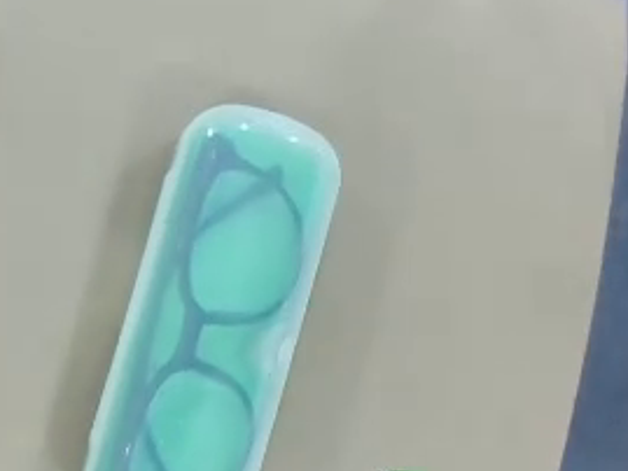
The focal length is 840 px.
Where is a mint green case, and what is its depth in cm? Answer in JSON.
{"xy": [185, 413], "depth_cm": 29.3}
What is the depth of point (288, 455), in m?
0.33
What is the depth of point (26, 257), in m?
0.31
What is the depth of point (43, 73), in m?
0.31
